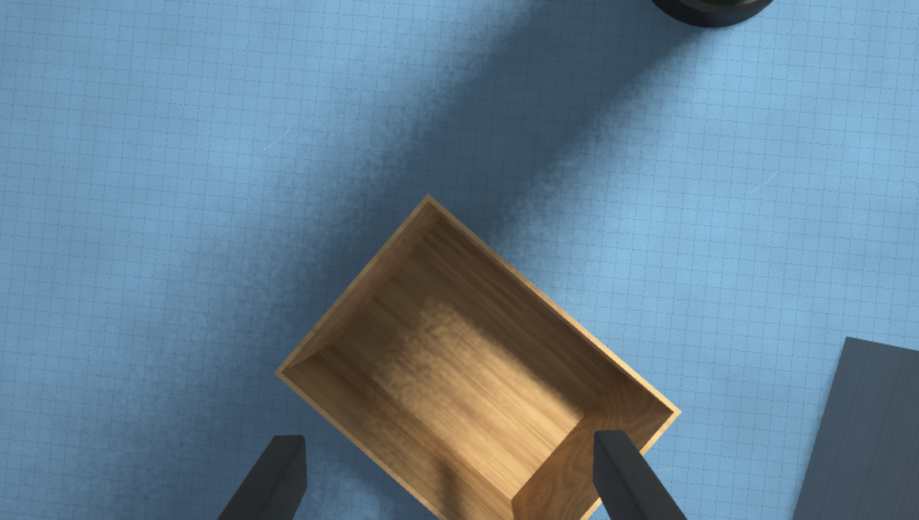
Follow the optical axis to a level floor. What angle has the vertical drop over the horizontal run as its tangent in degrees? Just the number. 88
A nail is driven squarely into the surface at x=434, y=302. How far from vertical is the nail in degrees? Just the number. 0
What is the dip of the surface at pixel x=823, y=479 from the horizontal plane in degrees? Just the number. 90
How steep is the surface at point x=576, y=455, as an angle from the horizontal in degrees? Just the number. 90
